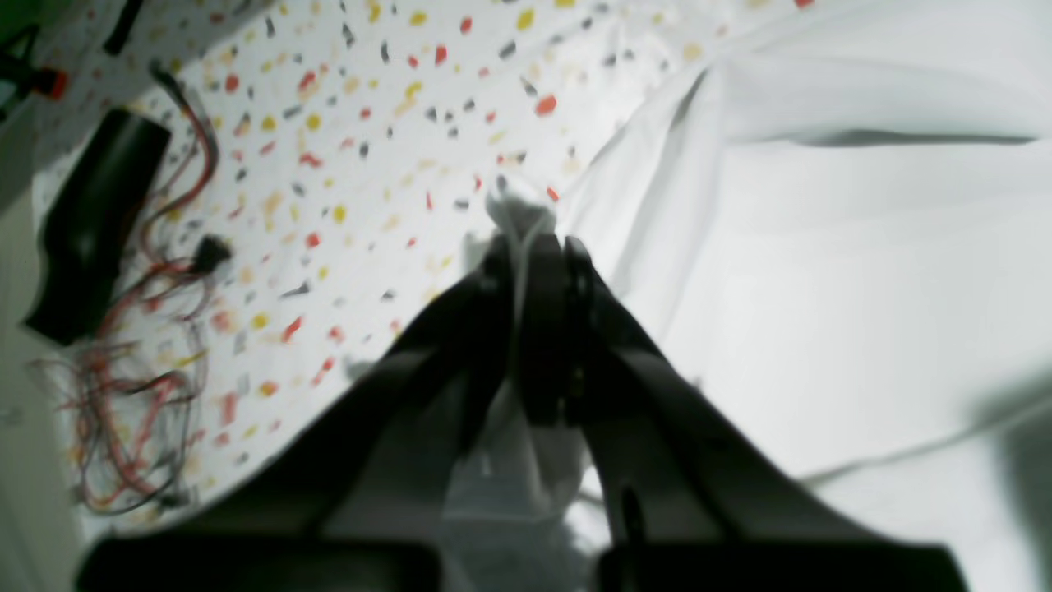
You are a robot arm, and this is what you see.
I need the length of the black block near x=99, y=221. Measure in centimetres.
18.4 cm.
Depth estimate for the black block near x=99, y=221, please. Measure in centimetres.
Somewhere near 33.0 cm.
